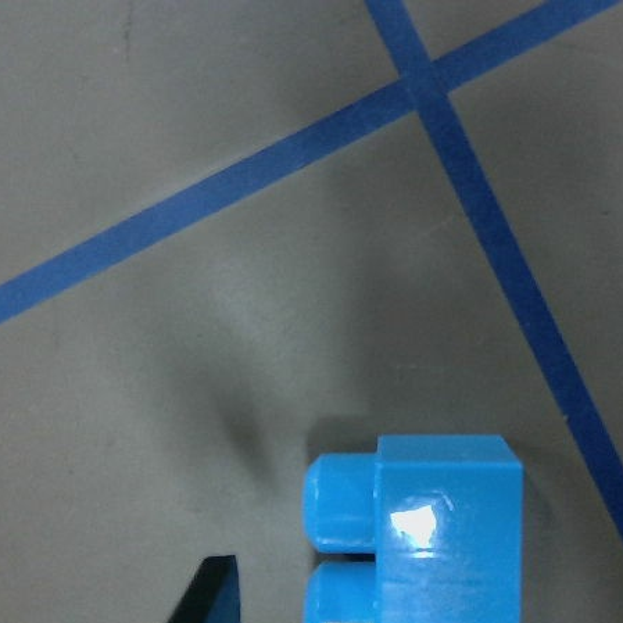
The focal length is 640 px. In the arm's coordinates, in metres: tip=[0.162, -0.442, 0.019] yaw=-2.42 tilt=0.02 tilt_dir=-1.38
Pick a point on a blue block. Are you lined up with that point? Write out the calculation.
Blue block: pixel (436, 600)
Where the gripper would land: (439, 565)
Error right in the picture ≈ -0.001 m
Error up in the picture ≈ -0.004 m
Picture right, in the arm's axes = (cos(yaw), sin(yaw)) = (cos(-2.42), sin(-2.42)) = (-0.751, -0.661)
Picture up, in the arm's axes = (-sin(yaw), cos(yaw)) = (0.661, -0.751)
Move = error right × picture right + error up × picture up = -0.001 × (-0.751, -0.661) + (-0.004) × (0.661, -0.751) = (-0.002, 0.004) m
Goal = tip + move = (0.162, -0.442) + (-0.002, 0.004) = (0.160, -0.438) m
Length of the move = √((-0.002)² + 0.004²) = 0.004 m
Lined up (within 0.02 m)? 0.004 < 0.02, so yes
